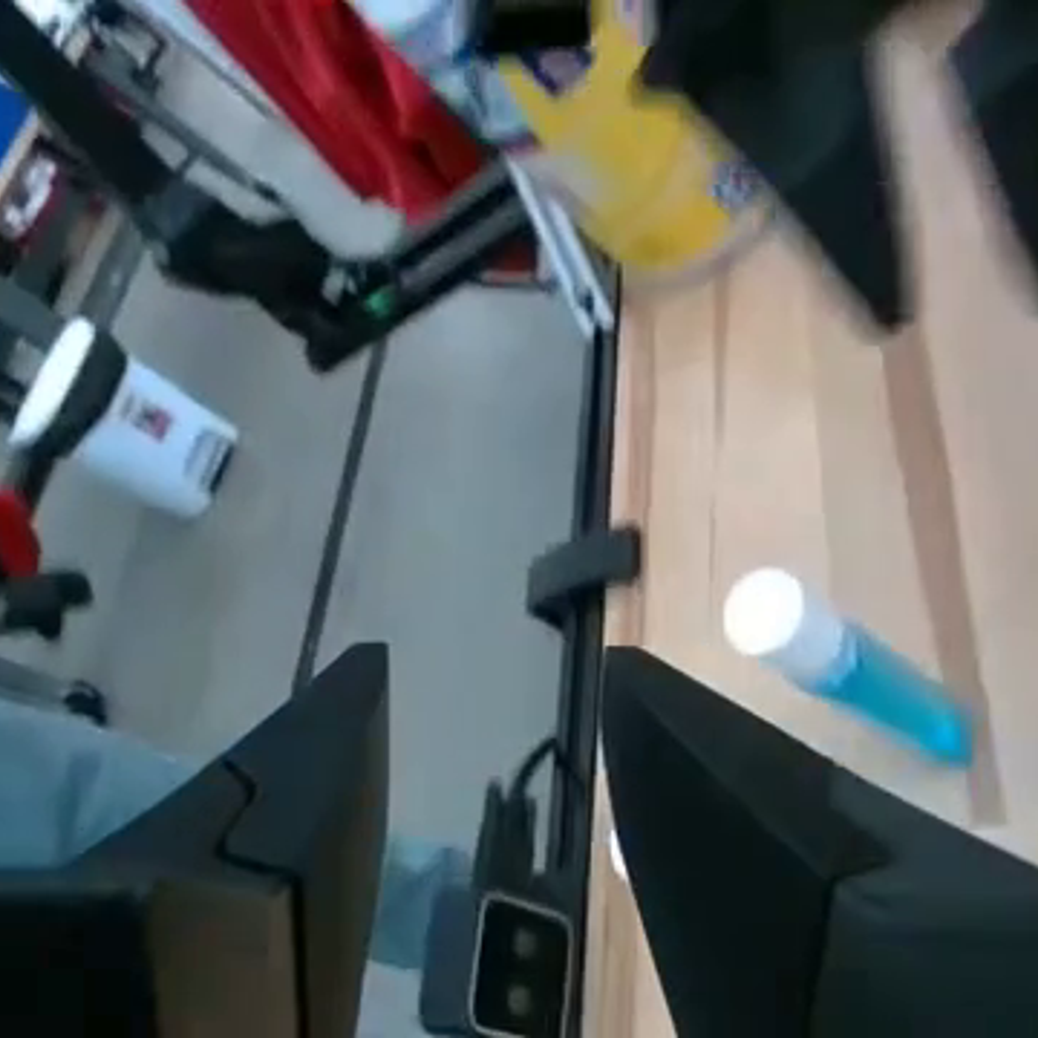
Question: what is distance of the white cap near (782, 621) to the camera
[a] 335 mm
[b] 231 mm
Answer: [b]

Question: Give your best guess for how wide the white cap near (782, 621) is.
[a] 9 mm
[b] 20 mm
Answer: [b]

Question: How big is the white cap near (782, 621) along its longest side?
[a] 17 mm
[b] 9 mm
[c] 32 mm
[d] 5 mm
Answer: [c]

